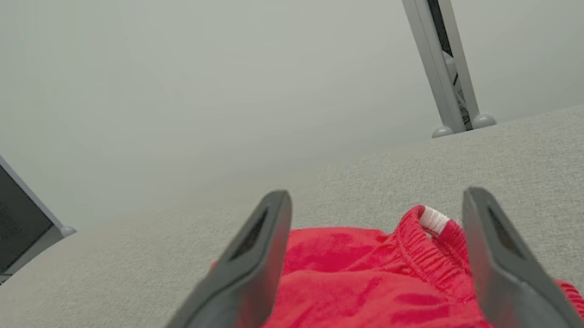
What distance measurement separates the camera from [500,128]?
1.292ft

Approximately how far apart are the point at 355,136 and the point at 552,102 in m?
0.340

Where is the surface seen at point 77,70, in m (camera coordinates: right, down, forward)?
(-0.404, -0.180, 0.897)

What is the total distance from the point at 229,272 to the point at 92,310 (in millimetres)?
403

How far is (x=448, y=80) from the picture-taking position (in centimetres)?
67.4

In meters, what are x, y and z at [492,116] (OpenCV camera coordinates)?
(0.337, -0.081, 0.679)

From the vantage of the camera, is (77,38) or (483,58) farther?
(77,38)

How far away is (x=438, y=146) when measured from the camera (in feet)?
1.355

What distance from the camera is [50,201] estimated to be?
114.2cm

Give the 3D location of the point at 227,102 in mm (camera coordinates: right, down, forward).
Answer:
(-117, -115, 825)

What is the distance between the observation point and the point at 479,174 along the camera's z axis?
32.9 centimetres

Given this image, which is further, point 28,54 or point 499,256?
point 28,54

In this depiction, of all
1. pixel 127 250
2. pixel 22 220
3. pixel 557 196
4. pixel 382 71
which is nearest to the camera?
pixel 557 196

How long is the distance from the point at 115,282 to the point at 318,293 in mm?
327

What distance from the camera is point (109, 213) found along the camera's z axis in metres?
1.102

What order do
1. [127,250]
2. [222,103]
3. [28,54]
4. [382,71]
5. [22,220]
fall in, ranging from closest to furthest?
[127,250] → [382,71] → [222,103] → [28,54] → [22,220]

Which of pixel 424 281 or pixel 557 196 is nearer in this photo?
pixel 424 281

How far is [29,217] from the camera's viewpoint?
205.4cm

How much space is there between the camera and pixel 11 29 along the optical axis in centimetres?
89.2

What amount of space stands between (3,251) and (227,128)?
1.536m

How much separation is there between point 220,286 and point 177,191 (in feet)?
3.091

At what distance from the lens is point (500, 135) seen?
14.89 inches

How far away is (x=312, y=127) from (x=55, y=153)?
60.8 cm
